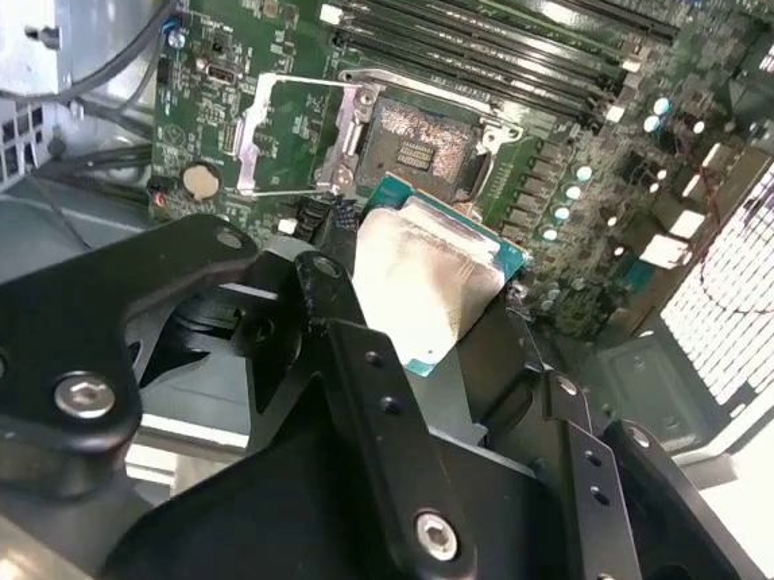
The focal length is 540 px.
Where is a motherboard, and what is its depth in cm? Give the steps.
Pixel: (564, 111)
Opposite edges: (153, 160), (736, 160)
Span in pixels = 736 - 153 = 583 px
True span ≈ 32.0 cm
Depth = focal length · true span / span in pixels = 540 · 32.0 / 583 = 29.6 cm
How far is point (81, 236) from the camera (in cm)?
30.3
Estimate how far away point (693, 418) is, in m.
0.258
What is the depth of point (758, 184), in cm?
26.5
